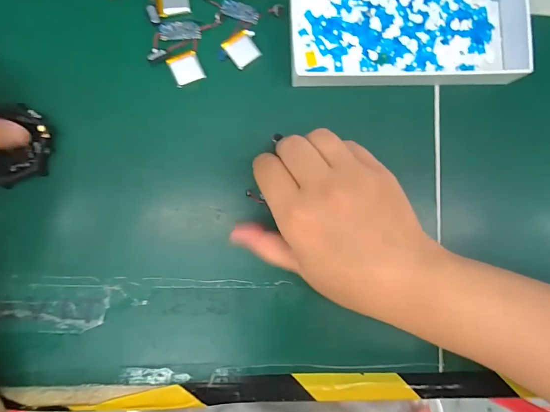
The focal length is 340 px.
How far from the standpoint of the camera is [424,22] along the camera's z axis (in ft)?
0.837

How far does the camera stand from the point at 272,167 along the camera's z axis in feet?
0.669

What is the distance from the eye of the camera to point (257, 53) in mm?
250

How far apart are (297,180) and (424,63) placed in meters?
0.154

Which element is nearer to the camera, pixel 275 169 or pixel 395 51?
pixel 275 169

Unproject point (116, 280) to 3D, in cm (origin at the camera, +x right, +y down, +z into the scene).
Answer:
(-11.0, 5.1, 24.7)

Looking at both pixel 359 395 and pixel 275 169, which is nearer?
pixel 275 169

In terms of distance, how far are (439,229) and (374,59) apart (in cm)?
14.0

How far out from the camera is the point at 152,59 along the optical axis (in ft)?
0.807

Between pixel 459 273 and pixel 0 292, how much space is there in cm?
29.5

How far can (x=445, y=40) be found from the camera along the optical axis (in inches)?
10.11

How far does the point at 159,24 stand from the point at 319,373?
0.918ft

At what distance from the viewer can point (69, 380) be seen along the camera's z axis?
24.1 centimetres

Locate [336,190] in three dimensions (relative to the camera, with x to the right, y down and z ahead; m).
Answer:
(0.033, -0.009, 0.182)

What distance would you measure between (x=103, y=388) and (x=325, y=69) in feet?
0.905

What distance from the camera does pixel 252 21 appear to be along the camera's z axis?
0.830 ft

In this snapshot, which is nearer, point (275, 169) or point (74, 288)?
point (275, 169)

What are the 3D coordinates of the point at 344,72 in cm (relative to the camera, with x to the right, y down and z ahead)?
(5.4, -10.3, 25.5)

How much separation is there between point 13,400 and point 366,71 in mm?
335

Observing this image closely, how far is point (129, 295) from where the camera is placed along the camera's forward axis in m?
0.245

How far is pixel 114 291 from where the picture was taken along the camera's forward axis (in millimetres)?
245
